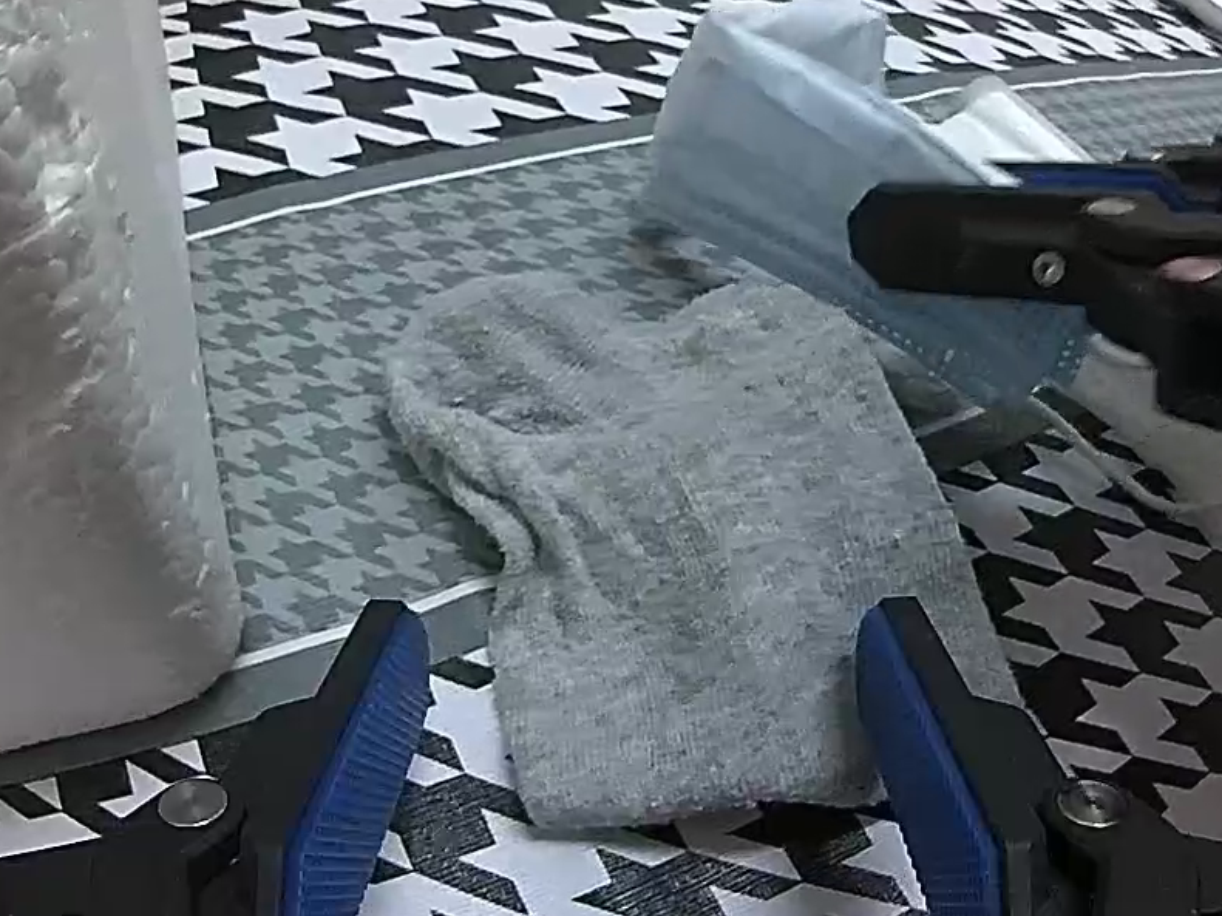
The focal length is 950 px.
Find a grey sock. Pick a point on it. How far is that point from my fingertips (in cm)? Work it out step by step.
Where the fingertips would meet: at (637, 618), depth: about 13.1 cm
Grey sock: at (695, 498), depth: about 14.1 cm
Forward = object depth - fingertip depth = 14.1 - 13.1 = 1.0 cm
Right of the fingertips: about 0.9 cm
Down from the fingertips: about -1.6 cm
Straight-line distance = sqrt(forward^2 + right^2 + down^2) = sqrt(1.0^2 + 0.9^2 + (-1.6)^2) = 2.1 cm
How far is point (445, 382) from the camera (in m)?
0.164
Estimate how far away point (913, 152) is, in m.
0.161
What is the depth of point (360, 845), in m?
0.089
